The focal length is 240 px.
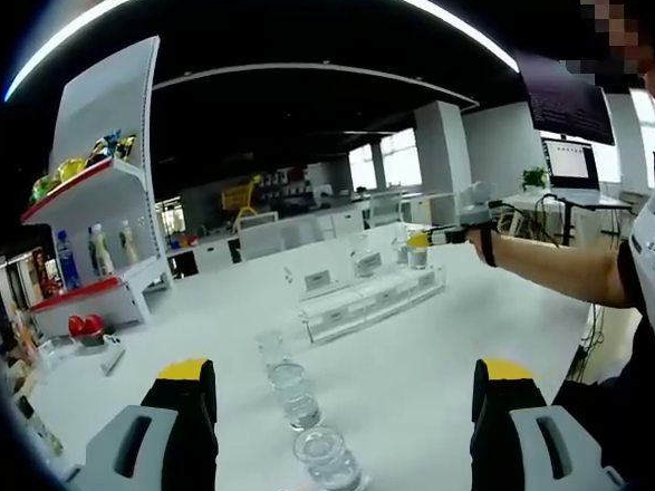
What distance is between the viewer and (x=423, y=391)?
247 millimetres

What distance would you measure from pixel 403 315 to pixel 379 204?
8.610 feet

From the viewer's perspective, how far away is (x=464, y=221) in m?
0.388

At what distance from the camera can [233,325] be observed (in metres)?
0.517

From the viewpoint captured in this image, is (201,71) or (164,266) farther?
(201,71)

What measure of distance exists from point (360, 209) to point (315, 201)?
8.919 feet

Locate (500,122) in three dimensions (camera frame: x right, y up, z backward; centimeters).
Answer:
(367.5, 271.3, -355.2)

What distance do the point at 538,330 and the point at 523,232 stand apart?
7.173ft

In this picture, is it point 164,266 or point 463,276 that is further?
point 164,266

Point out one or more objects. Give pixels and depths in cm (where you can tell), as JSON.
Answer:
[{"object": "white table", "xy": [448, 345], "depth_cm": 32.1}, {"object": "clear reagent rack", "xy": [369, 300]}]

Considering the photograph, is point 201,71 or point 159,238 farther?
point 201,71

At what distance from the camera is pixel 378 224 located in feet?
9.688

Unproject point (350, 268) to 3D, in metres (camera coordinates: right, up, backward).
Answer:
(0.048, -0.047, -0.484)

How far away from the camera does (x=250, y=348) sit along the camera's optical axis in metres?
0.415

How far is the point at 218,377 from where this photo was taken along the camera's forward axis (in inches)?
13.05

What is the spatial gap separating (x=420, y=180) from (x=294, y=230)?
14.304ft

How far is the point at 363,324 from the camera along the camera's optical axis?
437 millimetres

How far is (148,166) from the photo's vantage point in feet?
2.619
